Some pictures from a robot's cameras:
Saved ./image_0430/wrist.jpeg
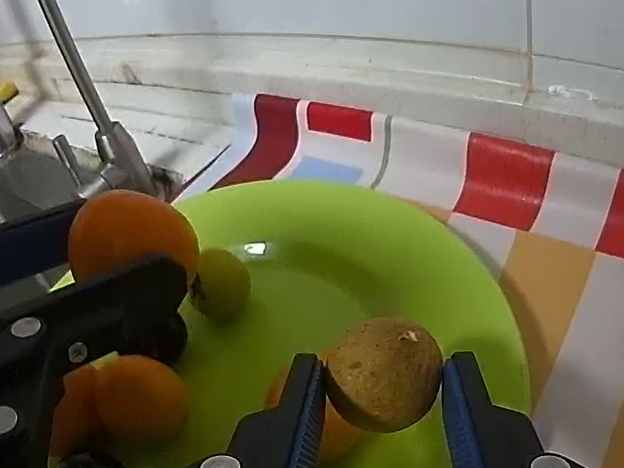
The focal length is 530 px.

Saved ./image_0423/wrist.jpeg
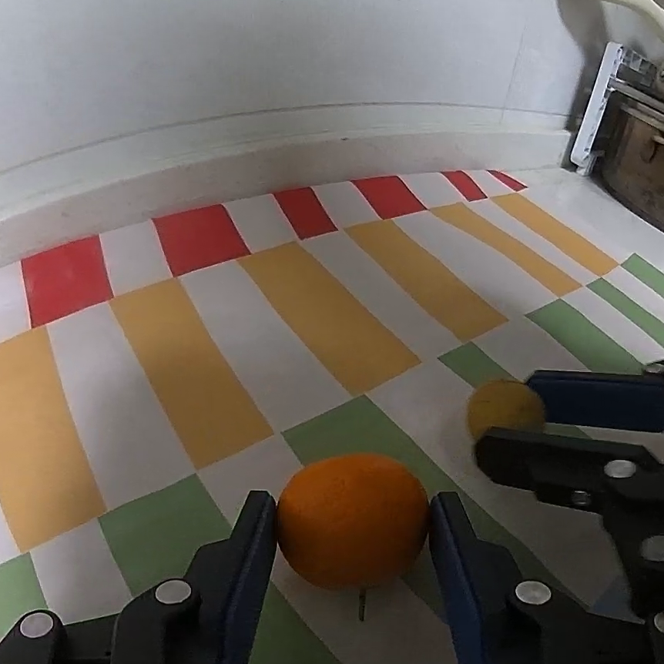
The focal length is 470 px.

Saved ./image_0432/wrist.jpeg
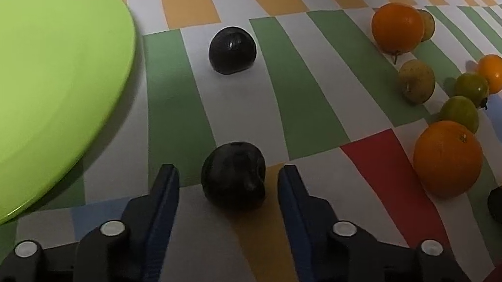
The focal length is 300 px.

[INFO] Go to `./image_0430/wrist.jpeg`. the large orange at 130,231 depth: 14 cm
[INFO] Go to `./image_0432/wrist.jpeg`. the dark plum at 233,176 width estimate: 3 cm
